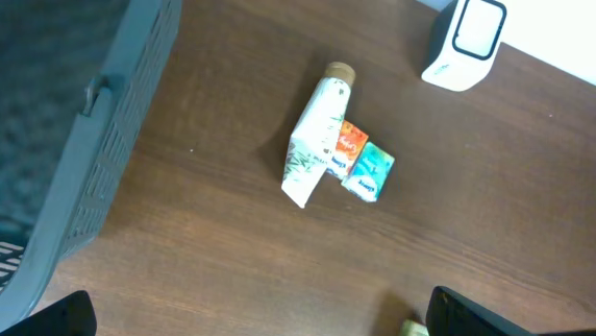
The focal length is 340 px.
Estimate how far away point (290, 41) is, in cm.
52.7
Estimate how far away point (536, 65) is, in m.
0.63
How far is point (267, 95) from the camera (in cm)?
50.7
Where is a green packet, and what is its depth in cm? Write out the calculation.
Location: (365, 181)
Edge pixels: (356, 195), (384, 151)
Size in pixels = √((384 - 356)² + (195 - 151)²) = 52 px
Real size ≈ 7.8 cm
Depth = focal length · real size / size in pixels = 340 · 7.8 / 52 = 51.0 cm
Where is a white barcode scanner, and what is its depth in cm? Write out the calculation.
Location: (465, 40)
Edge pixels: (430, 35), (497, 51)
Size in pixels = √((497 - 430)² + (51 - 35)²) = 69 px
Real size ≈ 10.5 cm
Depth = focal length · real size / size in pixels = 340 · 10.5 / 69 = 51.7 cm
